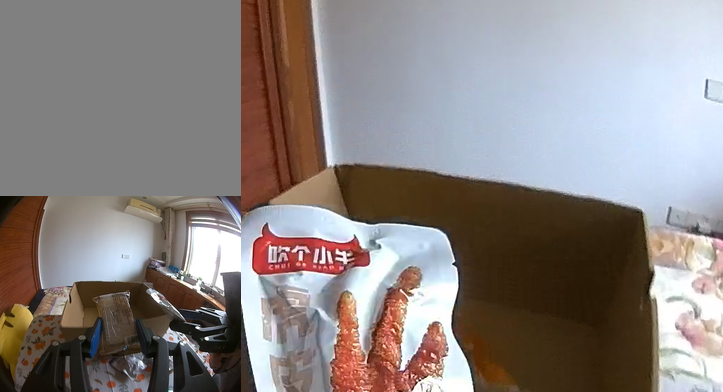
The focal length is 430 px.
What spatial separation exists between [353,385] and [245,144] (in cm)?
112.0

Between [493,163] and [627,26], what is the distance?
92.1cm

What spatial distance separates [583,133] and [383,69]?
995 mm

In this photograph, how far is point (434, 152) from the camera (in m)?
2.16

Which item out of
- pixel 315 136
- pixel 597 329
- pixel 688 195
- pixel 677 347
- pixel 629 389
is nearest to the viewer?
pixel 629 389

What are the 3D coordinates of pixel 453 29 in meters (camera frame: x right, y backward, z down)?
(-0.096, -1.919, -0.778)

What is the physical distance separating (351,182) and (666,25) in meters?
1.72

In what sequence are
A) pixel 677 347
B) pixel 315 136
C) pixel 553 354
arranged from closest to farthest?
pixel 553 354
pixel 677 347
pixel 315 136

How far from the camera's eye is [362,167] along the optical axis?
42.1 centimetres

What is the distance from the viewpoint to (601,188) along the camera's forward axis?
199.3 centimetres

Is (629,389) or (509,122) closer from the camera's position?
(629,389)

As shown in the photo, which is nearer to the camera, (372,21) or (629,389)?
(629,389)

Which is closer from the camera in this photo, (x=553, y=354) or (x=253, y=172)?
(x=553, y=354)

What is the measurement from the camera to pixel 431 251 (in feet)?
0.48

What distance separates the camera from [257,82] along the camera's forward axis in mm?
1051

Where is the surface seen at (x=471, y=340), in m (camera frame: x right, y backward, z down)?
(-0.007, -0.371, 0.127)

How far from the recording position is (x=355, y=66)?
210.6 centimetres

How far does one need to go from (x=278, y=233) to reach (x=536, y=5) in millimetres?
1903

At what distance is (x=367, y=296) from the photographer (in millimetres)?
121

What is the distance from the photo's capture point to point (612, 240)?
1.214 ft

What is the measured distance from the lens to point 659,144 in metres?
1.84

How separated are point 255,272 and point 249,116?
1.10 m

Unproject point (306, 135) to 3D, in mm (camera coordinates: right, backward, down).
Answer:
(-864, -2063, -331)
